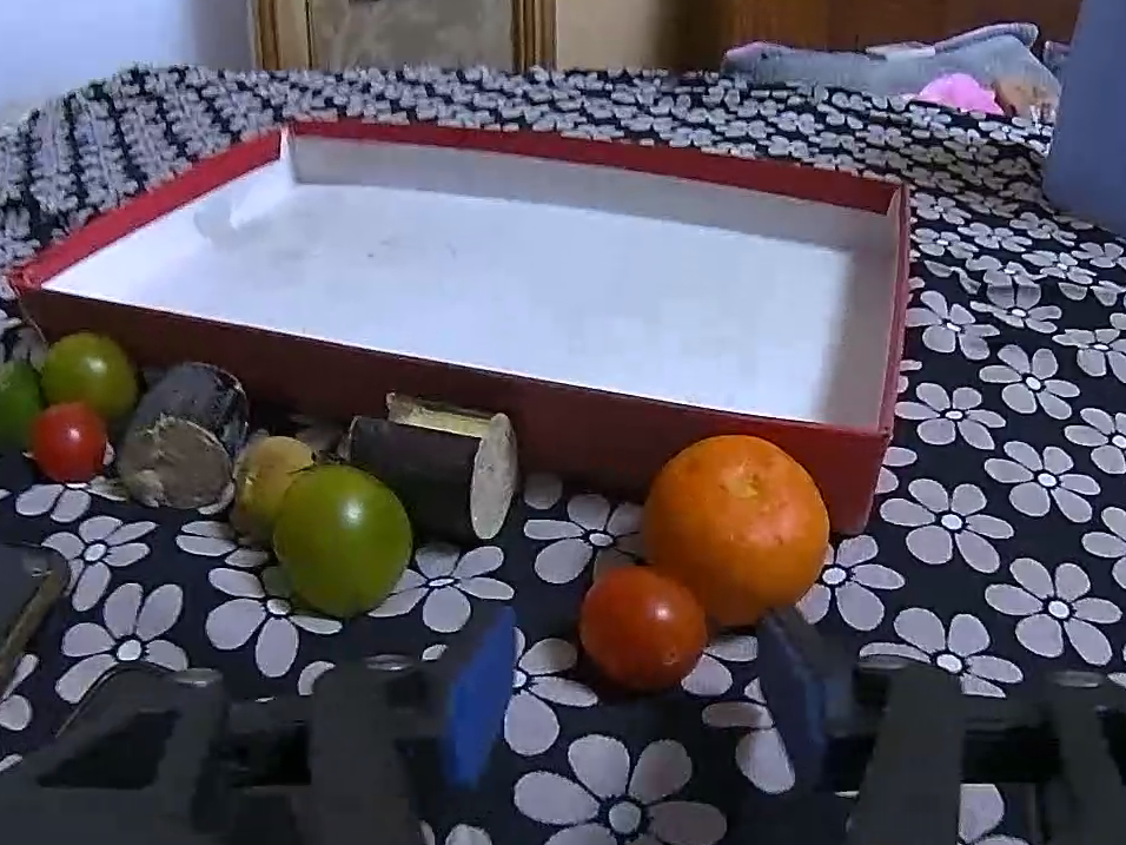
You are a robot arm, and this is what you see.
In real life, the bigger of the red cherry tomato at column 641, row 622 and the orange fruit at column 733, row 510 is the orange fruit.
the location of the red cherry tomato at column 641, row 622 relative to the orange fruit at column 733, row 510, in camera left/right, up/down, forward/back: 2.0 cm to the left, 2.1 cm down and 1.4 cm back
